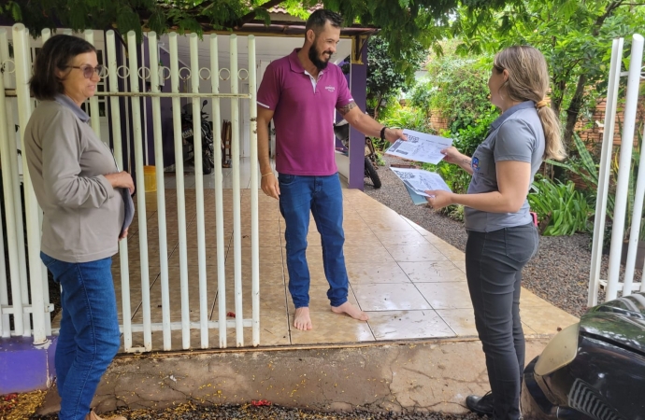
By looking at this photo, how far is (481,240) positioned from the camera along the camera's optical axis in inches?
84.9

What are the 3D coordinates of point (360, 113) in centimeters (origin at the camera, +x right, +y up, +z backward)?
(26, 66, -340)

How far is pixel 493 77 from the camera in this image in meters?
2.14

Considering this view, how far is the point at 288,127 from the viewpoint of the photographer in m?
3.11

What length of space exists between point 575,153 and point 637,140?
275 cm

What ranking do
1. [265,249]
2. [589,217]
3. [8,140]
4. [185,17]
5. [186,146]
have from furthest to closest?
[186,146] > [589,217] > [265,249] > [185,17] > [8,140]

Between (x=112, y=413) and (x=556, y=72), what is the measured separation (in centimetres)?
685

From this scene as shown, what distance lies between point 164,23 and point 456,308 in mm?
3025

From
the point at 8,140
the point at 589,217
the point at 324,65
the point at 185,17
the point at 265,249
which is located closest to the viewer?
the point at 8,140

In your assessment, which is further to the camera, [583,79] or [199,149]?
[583,79]

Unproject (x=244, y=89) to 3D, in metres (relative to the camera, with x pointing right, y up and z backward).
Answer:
(-1.71, 2.65, -10.95)

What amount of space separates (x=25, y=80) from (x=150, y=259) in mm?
2684

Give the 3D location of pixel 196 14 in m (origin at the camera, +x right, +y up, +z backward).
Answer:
(-1.11, 1.74, -4.44)

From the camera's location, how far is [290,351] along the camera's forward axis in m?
3.01

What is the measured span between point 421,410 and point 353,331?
2.54 ft

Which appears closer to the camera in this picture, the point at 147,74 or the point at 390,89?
the point at 147,74

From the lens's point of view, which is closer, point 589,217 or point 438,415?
point 438,415

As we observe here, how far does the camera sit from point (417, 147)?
2.74 meters

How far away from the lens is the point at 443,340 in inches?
123

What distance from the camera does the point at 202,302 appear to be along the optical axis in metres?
2.95

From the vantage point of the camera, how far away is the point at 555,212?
6523mm

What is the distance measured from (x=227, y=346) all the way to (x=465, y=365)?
1.41 m

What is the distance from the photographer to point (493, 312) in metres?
2.17
